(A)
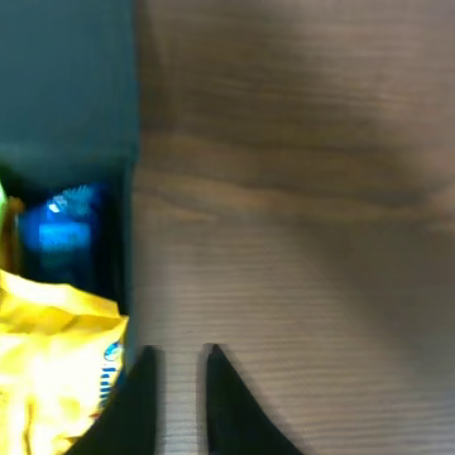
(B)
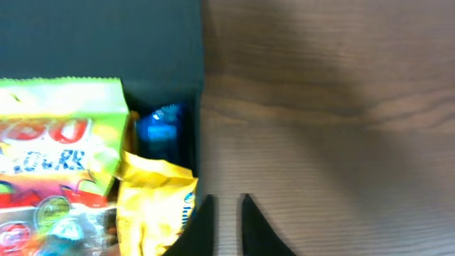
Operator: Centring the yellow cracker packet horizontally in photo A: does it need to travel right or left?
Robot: right
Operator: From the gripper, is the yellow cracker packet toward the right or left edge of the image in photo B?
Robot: left
